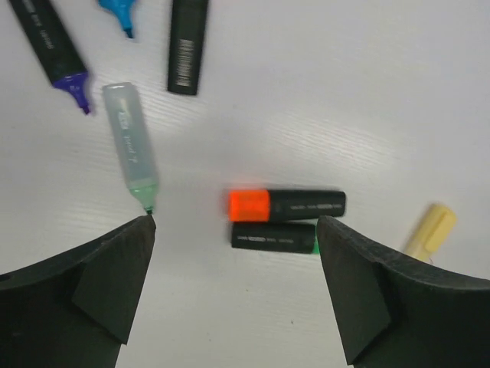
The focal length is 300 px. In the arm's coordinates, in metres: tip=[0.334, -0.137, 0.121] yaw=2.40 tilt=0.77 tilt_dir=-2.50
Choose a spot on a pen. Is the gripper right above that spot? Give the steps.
Pen: pixel (63, 67)
Going straight down, the gripper lands at: (217, 190)
Gap right in the picture ~ -0.107 m
Gap up in the picture ~ 0.092 m
Picture right, in the arm's axes = (cos(yaw), sin(yaw)) = (cos(2.40), sin(2.40)) = (-0.737, 0.675)
Picture up, in the arm's axes = (-sin(yaw), cos(yaw)) = (-0.675, -0.737)
Move = gap right * picture right + gap up * picture up = -0.107 * (-0.737, 0.675) + 0.092 * (-0.675, -0.737) = (0.017, -0.140) m
Target = tip + move = (0.334, -0.137) + (0.017, -0.140) = (0.351, -0.277) m
Length of the move = sqrt(0.017**2 + (-0.140)**2) = 0.141 m
Lined up (within 0.02 m)? 0.141 >= 0.02, so no
